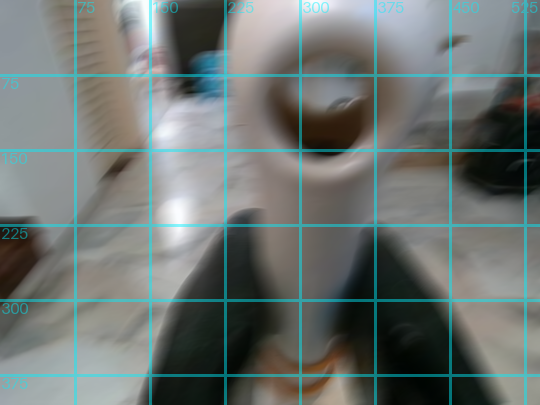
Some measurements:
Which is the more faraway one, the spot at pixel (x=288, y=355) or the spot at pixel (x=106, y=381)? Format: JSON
{"estimate": "spot at pixel (x=106, y=381)"}
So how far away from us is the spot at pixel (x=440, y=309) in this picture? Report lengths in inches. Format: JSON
{"estimate_in": 2.6}
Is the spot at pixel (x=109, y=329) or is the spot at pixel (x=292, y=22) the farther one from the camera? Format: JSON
{"estimate": "spot at pixel (x=109, y=329)"}
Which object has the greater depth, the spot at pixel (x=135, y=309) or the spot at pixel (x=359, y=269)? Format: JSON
{"estimate": "spot at pixel (x=135, y=309)"}
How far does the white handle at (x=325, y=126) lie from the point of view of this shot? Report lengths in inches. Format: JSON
{"estimate_in": 2.5}
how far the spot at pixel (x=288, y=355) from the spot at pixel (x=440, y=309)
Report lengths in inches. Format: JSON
{"estimate_in": 1.4}
